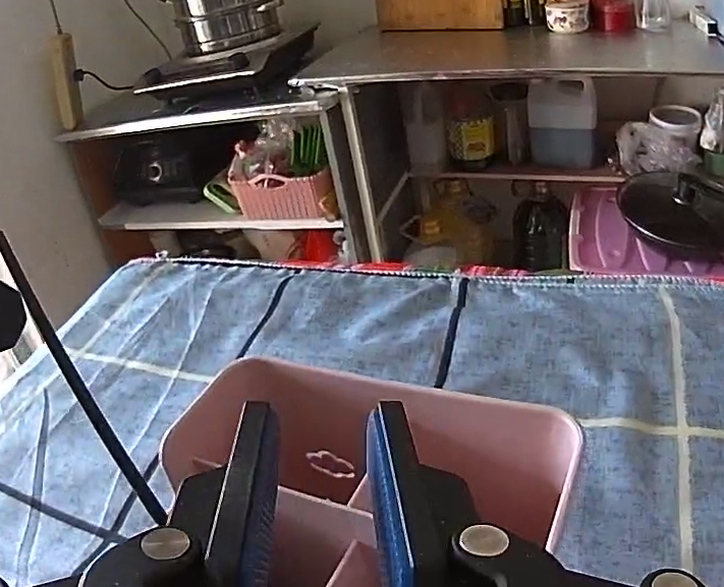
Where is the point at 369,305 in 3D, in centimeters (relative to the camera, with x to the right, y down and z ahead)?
(0.6, 1.0, 51.9)

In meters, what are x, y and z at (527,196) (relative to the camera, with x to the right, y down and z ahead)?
(0.420, -0.240, 1.532)

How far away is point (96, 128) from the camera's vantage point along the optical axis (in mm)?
1315

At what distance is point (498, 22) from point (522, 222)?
1.665 feet

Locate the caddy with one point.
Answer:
[374, 500]

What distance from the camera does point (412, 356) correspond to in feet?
1.486

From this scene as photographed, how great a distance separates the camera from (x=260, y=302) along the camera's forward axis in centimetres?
54.6

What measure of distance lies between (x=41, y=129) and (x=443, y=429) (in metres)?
1.403

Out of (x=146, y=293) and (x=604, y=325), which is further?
(x=146, y=293)

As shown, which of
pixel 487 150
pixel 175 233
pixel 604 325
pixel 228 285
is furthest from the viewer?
pixel 175 233

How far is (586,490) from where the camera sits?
33.2 cm

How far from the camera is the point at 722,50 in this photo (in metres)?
0.974

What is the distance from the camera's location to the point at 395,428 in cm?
11.1

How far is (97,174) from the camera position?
1476 millimetres

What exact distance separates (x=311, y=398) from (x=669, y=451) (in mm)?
231

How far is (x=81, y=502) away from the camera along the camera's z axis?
37.6 cm

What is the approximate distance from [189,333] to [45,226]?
1.055 meters

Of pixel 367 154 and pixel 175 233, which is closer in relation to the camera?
pixel 367 154
